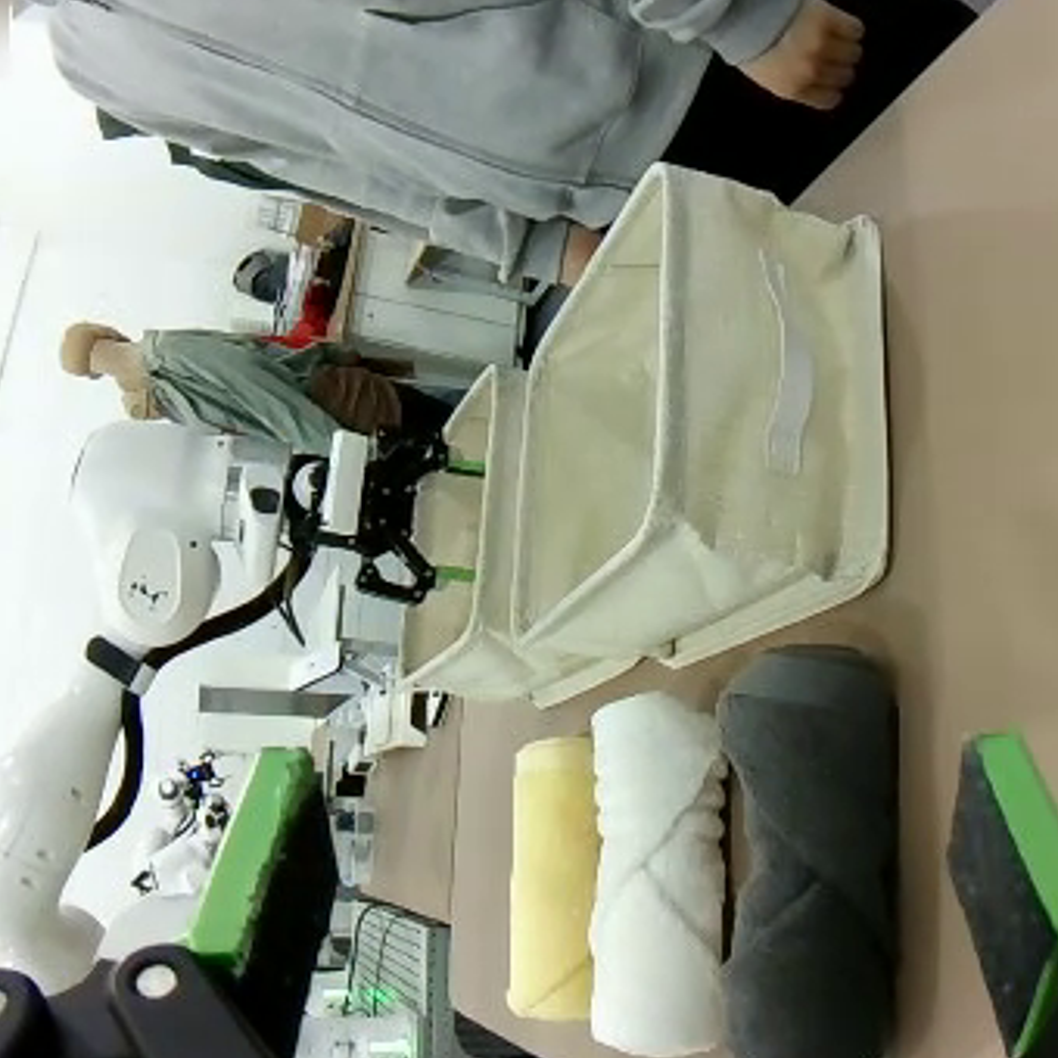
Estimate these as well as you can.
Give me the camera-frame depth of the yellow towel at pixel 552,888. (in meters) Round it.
about 0.79 m
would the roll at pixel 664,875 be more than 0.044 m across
yes
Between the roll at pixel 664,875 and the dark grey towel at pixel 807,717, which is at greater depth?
the roll
